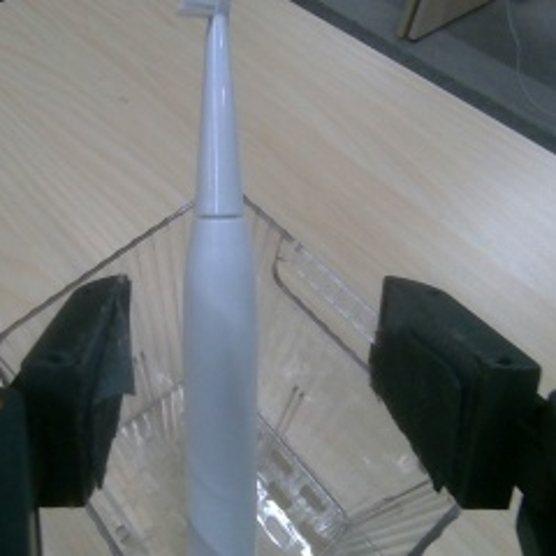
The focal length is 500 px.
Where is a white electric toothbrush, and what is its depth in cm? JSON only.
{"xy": [221, 281], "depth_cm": 14.4}
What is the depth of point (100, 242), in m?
0.30
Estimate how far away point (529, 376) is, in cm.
6.9
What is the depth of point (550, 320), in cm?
27.7
